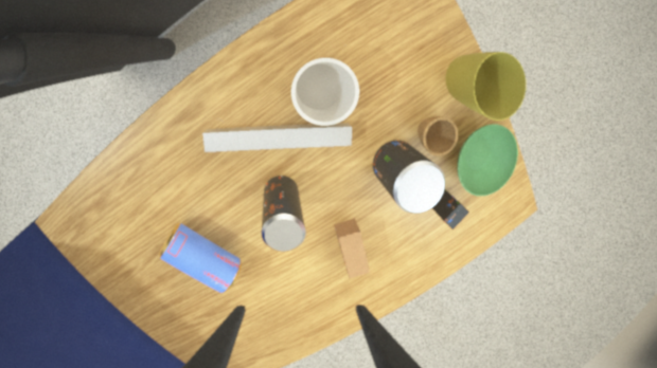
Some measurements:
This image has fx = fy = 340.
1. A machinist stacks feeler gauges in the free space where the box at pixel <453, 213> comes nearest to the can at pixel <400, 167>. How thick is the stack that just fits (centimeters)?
6.9 cm.
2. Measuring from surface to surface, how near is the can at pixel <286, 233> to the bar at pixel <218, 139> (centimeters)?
4.8 cm.
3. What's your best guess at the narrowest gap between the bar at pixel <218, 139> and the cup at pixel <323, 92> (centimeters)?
1.5 cm.
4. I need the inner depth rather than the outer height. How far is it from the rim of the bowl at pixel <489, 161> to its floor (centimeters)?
3.4 cm.
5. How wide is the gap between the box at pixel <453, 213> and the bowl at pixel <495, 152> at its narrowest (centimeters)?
2.2 cm.
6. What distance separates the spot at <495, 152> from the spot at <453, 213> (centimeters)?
14.3 cm.
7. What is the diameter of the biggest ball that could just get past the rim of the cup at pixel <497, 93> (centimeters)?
9.2 cm.
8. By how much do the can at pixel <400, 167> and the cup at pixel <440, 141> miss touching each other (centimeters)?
0.9 cm.
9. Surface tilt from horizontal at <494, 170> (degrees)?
38°.
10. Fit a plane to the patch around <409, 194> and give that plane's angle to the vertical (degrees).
90°.
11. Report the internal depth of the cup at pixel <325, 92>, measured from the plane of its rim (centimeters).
6.1 cm.
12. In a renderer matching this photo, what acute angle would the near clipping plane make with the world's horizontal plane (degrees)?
24°.
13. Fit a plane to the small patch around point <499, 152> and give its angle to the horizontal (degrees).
36°.
